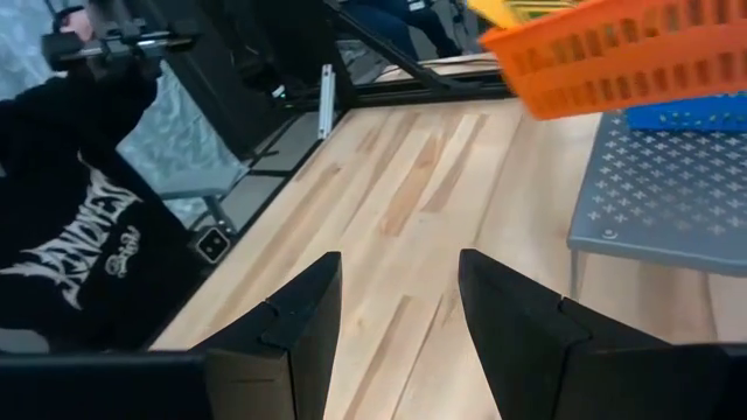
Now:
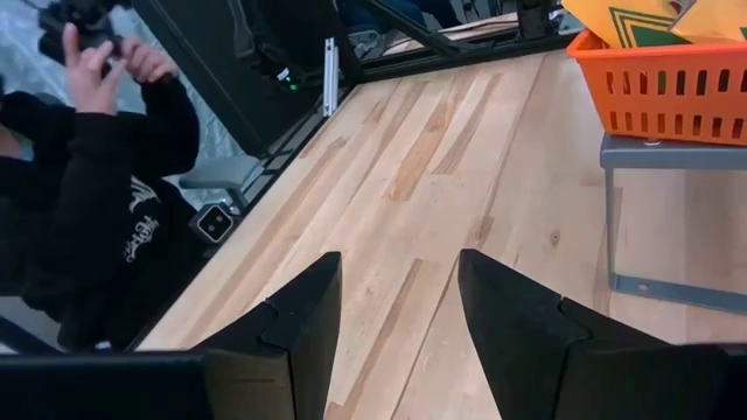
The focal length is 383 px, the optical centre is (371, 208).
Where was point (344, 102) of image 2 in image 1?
[339, 125]
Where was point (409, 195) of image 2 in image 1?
[399, 231]
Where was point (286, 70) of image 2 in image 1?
[281, 87]
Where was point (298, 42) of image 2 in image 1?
[295, 62]
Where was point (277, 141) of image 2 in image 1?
[263, 141]
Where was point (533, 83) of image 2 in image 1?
[517, 129]
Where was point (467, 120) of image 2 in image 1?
[455, 160]
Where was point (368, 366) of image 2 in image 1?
[359, 396]
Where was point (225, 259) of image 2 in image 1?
[223, 279]
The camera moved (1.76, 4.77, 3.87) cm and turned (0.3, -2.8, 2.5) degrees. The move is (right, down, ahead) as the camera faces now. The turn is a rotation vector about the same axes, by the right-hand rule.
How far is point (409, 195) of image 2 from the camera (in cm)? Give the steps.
In image 1: (399, 231)
Lens distortion: small
Corrected for the turn = (399, 231) rotated by (-0.3, 2.8, -2.5) degrees = (419, 231)
Disparity in y = 231 - 195 = 36 px
Pixels from centre = 231 - 208 = 23 px
Depth = (focal length · move down - pixels from centre · move ahead) / disparity = (383 · 4.77 - 23 · 3.87) / 36 = (1826.91 - 89.01) / 36 = 1737.9 / 36 = 48.3 cm
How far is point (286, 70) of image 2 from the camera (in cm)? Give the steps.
In image 1: (281, 87)
Lens distortion: small
Corrected for the turn = (281, 87) rotated by (-0.3, 2.8, -2.5) degrees = (296, 94)
Disparity in y = 94 - 70 = 24 px
Pixels from centre = 94 - 208 = -114 px
Depth = (focal length · move down - pixels from centre · move ahead) / disparity = (383 · 4.77 - (-114) · 3.87) / 24 = (1826.91 - (-441.18)) / 24 = 2268.09 / 24 = 94.5 cm
